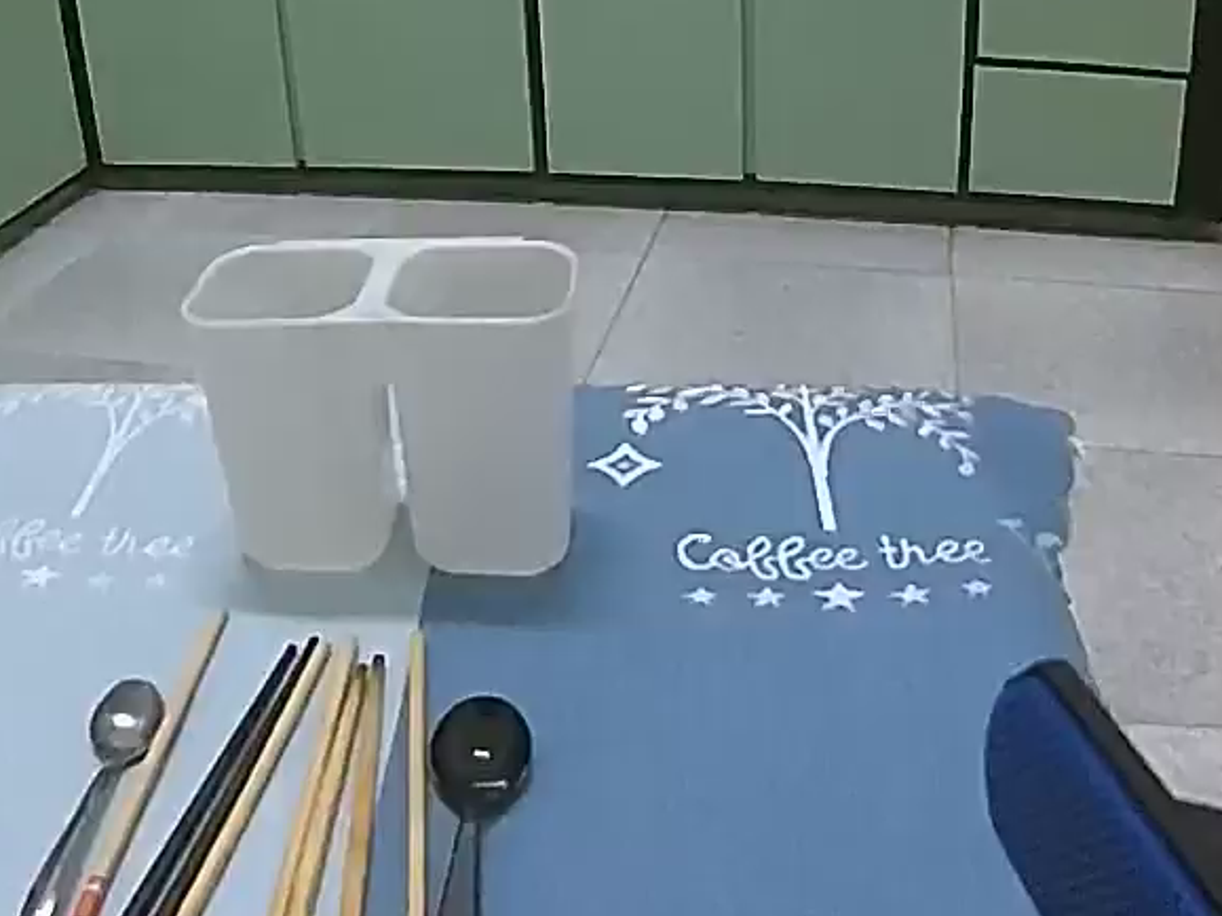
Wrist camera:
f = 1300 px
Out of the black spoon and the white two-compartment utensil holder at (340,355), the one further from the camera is the white two-compartment utensil holder.
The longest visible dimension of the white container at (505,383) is 13.7 cm.
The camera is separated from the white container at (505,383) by 48.7 cm.
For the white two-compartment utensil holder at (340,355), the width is 14.3 cm.
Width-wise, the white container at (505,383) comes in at 6.7 cm.
